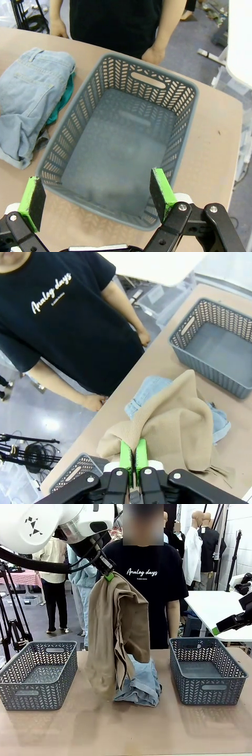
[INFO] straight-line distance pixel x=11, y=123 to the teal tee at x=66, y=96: 16.6 cm
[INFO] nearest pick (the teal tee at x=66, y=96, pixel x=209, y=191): Pixel x=209, y=191
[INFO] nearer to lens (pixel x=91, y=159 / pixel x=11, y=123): Pixel x=11, y=123
